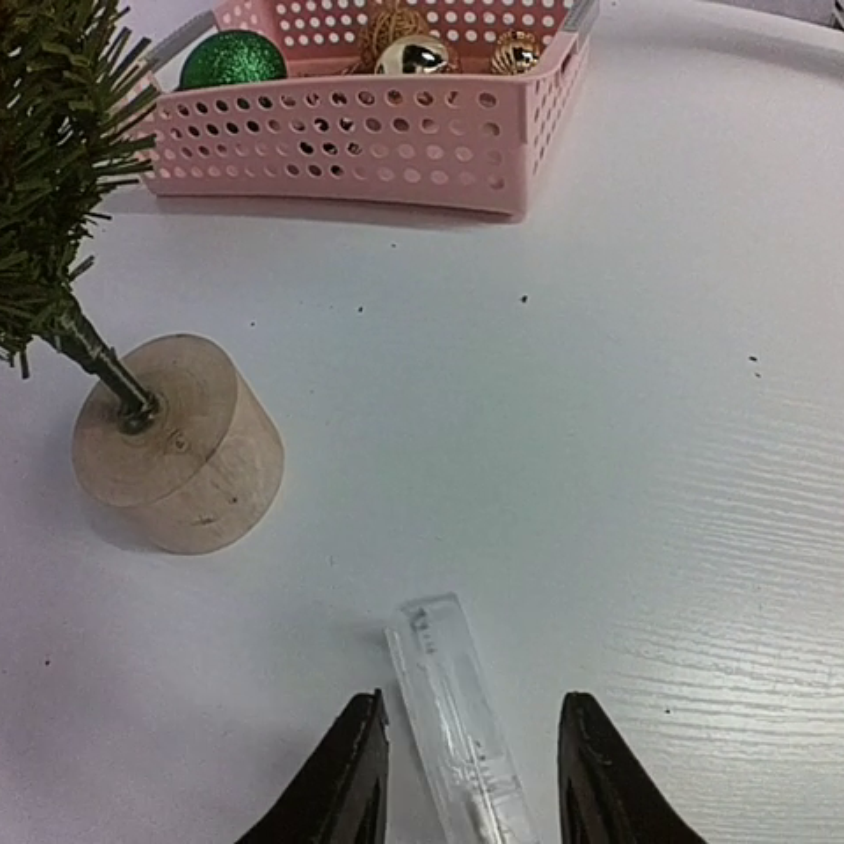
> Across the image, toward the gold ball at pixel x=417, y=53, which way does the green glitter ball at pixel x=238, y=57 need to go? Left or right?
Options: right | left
right
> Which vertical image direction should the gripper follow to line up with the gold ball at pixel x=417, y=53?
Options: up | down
up
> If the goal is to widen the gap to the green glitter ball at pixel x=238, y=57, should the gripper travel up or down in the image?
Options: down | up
down
